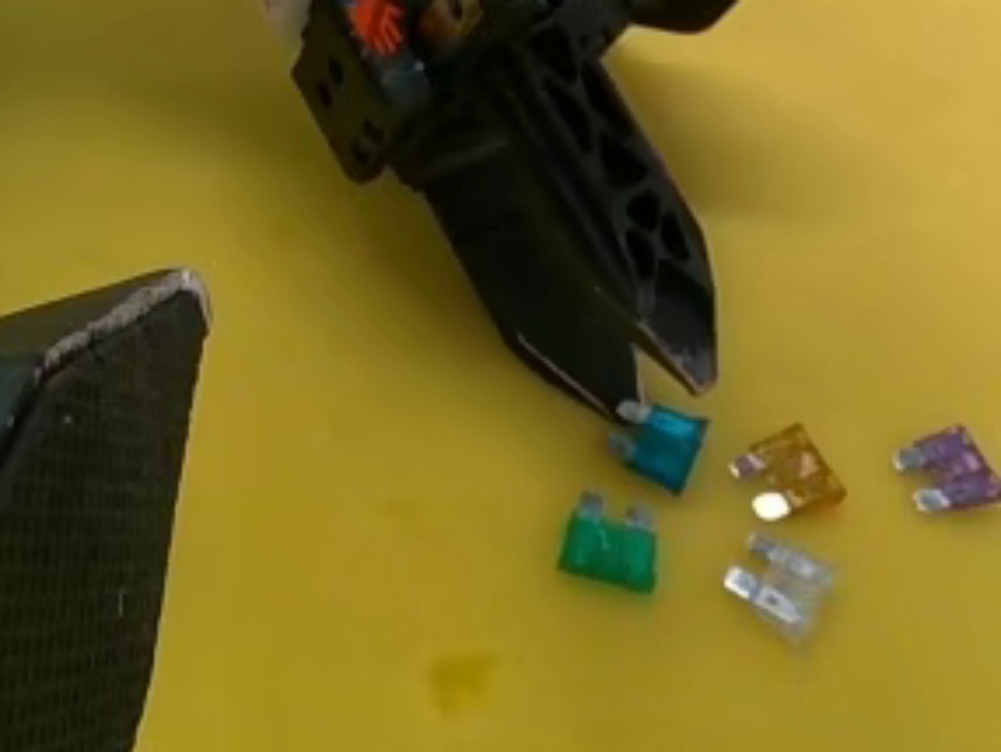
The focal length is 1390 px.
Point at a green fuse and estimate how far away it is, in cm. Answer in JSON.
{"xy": [603, 550], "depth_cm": 25.4}
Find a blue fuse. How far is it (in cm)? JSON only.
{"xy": [659, 438], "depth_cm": 26.9}
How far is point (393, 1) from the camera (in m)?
0.259
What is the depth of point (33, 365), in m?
0.074
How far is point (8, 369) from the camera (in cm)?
7.4
